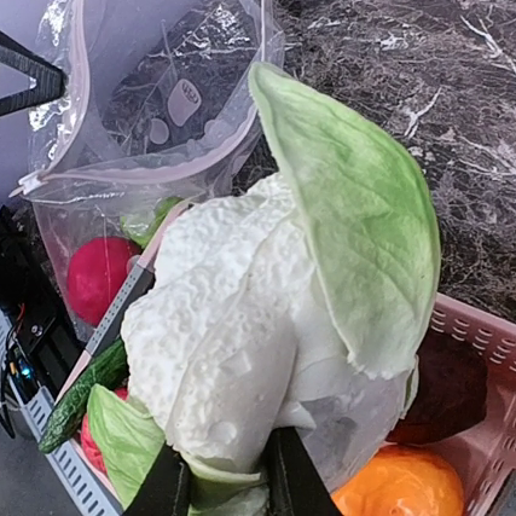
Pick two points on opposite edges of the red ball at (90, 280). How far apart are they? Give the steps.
Real span ≈ 7.4 cm
Opposite edges: (73, 310), (117, 237)
Span in pixels = √((117 − 73)² + (310 − 237)²) = 85 px
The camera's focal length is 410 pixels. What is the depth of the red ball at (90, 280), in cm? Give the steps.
Distance = focal length × real span / span in pixels = 410 × 7.4 / 85 = 35.7 cm
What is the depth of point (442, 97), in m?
0.349
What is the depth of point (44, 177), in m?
0.214
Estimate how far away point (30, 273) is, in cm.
49.3
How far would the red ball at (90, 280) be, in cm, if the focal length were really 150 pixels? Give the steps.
Distance = focal length × real span / span in pixels = 150 × 7.4 / 85 = 13.1 cm
